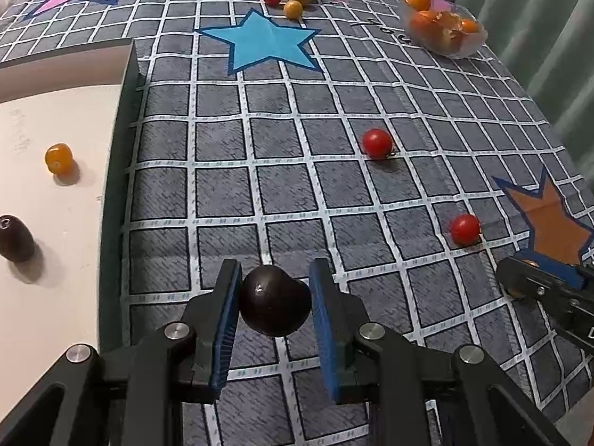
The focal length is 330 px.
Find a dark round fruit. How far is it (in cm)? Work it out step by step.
Position in the image: (273, 302)
Endpoints: (241, 282), (303, 322)
Span in pixels = √((303 − 241)² + (322 − 282)²) = 74 px
Actual span ≈ 2.6 cm
Depth = focal length × actual span / span in pixels = 330 × 2.6 / 74 = 11.6 cm
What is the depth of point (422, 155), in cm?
24.1
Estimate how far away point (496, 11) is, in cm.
69.3
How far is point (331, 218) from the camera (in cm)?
19.8
